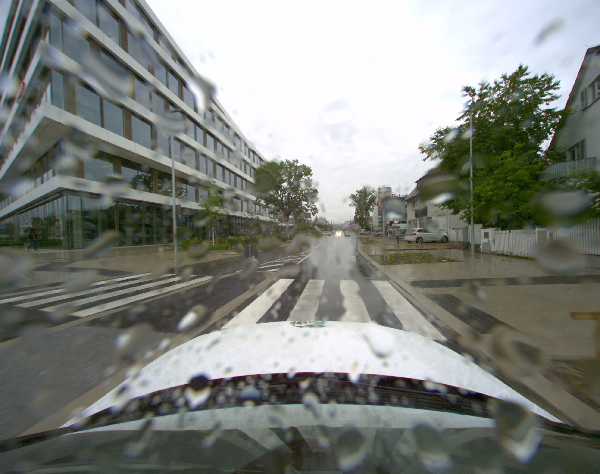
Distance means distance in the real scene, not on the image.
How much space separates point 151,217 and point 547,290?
52.2 meters

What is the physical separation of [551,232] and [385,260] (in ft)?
20.0

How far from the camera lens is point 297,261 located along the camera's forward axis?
11275mm

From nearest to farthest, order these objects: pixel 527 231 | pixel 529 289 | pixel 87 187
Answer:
pixel 529 289
pixel 527 231
pixel 87 187

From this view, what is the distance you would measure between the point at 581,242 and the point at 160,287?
1339 cm

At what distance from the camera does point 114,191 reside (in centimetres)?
2241

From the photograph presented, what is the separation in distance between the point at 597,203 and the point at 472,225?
6241 millimetres

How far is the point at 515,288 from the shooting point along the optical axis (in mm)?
5307

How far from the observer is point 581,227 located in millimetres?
7537

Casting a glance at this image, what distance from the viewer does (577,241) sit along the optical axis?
7.69m

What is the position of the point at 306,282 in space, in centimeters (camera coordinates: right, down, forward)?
(8, 140, 681)

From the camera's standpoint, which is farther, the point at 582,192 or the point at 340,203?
the point at 340,203

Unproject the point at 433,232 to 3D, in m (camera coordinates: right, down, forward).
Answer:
(12.94, -0.27, 22.43)

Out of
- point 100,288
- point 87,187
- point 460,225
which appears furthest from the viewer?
point 460,225

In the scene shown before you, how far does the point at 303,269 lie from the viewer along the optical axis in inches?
357

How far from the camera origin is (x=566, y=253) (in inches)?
316

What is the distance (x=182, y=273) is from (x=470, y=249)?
16235mm

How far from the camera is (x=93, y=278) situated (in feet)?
24.8

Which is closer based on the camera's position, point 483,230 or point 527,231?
point 527,231

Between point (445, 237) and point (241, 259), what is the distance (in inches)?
777

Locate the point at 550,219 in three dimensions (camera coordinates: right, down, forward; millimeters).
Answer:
(9555, -631, 8720)

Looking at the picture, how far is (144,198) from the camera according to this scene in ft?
84.8

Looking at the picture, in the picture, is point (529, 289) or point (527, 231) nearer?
point (529, 289)
